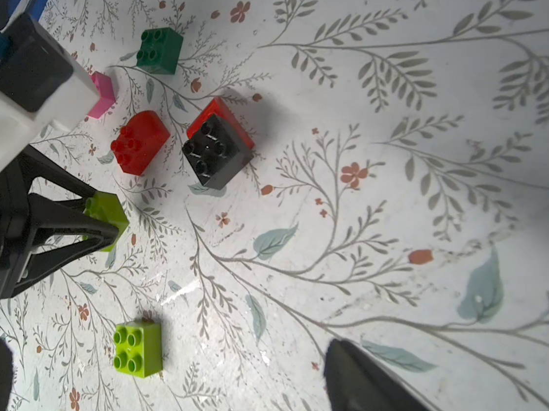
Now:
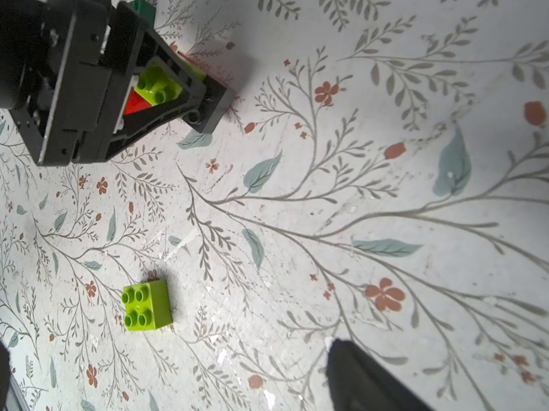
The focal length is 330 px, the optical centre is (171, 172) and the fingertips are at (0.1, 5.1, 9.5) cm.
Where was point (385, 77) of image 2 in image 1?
[420, 174]
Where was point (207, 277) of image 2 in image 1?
[203, 334]
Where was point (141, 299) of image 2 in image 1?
[133, 344]
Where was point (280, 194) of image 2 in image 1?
[290, 269]
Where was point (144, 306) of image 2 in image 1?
[136, 351]
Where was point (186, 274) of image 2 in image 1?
[182, 324]
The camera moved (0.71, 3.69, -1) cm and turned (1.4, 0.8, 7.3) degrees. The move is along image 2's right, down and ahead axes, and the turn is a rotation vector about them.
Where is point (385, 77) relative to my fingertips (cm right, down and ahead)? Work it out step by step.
Same point in image 1: (420, 174)
Lens distortion: small, but non-square pixels can throw off triangulation
Estimated depth ≈ 17.7 cm
Right of the camera ≈ 11.5 cm
Down from the camera ≈ -4.8 cm
From the fingertips = (right, down, depth) - fingertips = (11.5, -4.8, 17.7) - (0.1, 5.1, 9.5) = (11.4, -9.9, 8.2) cm
If I closed now, would that point be between the fingertips? no
